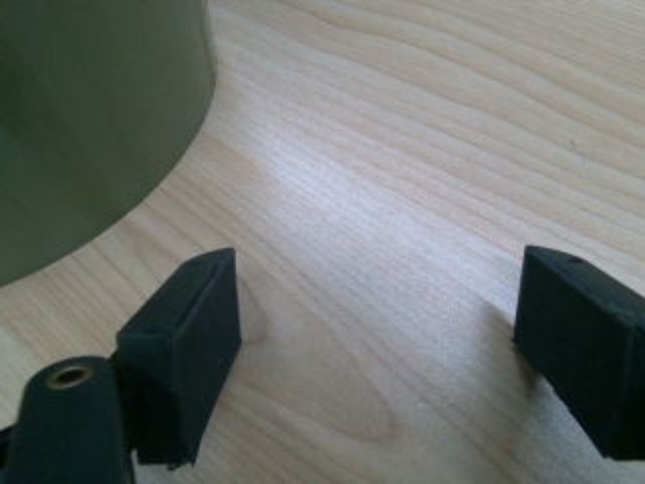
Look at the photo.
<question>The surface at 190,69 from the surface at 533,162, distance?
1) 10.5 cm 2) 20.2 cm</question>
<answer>1</answer>
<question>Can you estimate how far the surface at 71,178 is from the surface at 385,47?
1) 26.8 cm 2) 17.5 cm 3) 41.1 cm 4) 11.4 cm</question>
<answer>4</answer>
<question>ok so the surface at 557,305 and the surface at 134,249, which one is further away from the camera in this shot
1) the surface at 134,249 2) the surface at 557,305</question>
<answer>1</answer>
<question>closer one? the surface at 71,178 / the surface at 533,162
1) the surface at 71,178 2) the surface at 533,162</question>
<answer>1</answer>
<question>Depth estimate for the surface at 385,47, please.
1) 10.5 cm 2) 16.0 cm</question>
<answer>2</answer>
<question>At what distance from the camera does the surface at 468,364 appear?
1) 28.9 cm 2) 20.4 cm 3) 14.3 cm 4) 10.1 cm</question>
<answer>4</answer>
